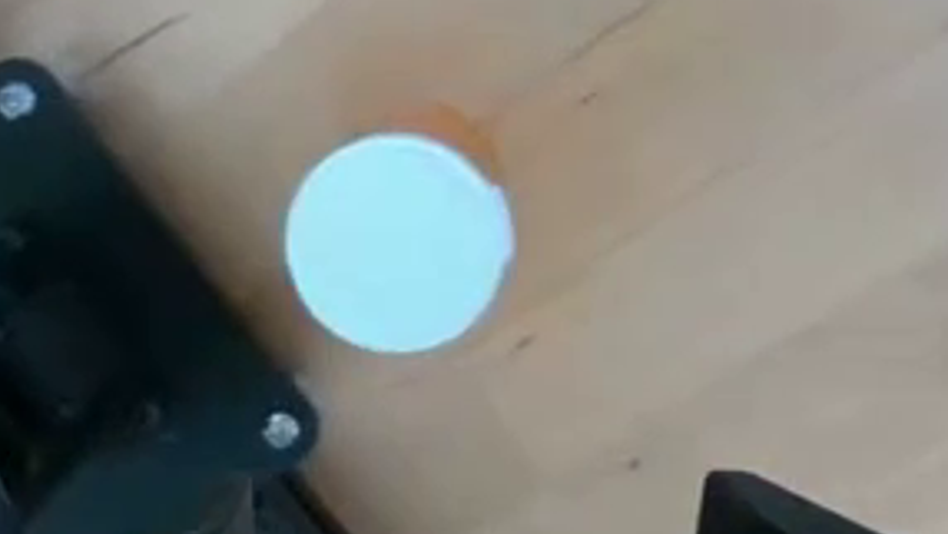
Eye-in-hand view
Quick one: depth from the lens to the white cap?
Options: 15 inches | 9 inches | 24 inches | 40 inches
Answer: 9 inches
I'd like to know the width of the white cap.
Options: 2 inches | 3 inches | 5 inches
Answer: 2 inches
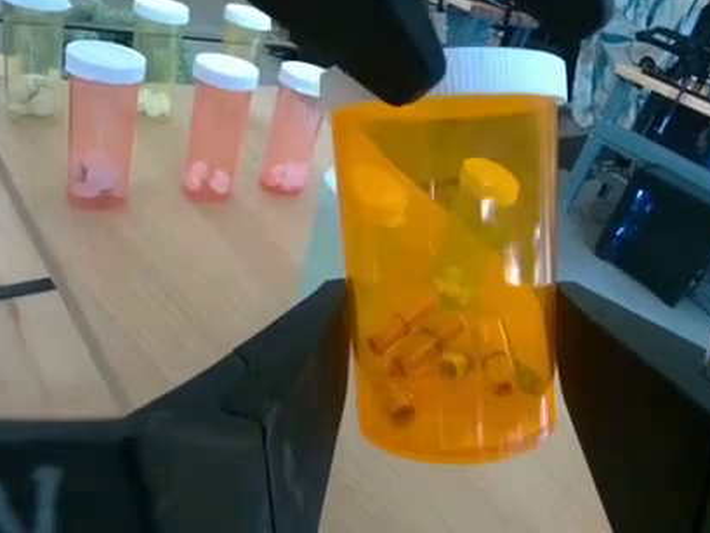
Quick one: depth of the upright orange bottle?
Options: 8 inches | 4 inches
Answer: 4 inches
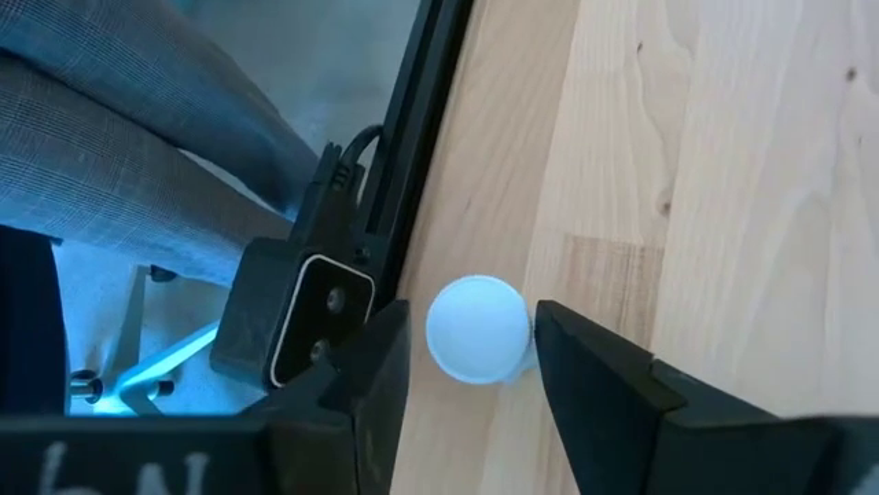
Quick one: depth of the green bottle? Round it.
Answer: 4 inches
